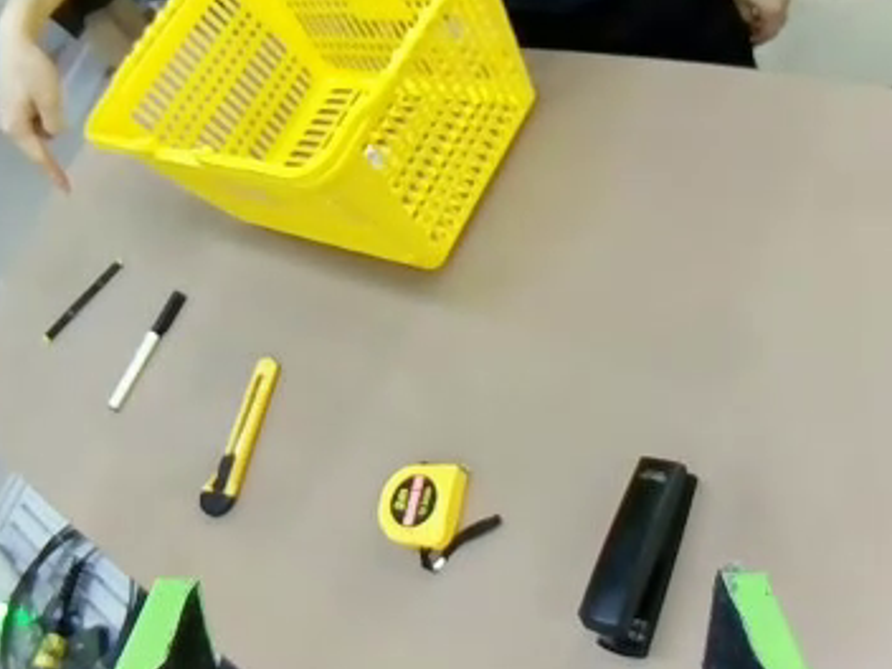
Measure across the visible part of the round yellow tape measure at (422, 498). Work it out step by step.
Physical span ≈ 6.9 cm
Edges: (402, 469), (458, 547)
Span in the image = √((458 - 402)² + (547 - 469)²) = 96 px
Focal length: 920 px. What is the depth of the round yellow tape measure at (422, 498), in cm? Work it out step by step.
Depth = focal length · physical span / span in the image = 920 · 6.9 / 96 = 66.1 cm
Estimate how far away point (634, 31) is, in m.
0.94
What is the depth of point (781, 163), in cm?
64.5
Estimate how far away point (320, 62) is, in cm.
93.7
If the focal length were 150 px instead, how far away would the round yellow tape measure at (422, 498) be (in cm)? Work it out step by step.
Depth = focal length · physical span / span in the image = 150 · 6.9 / 96 = 10.8 cm
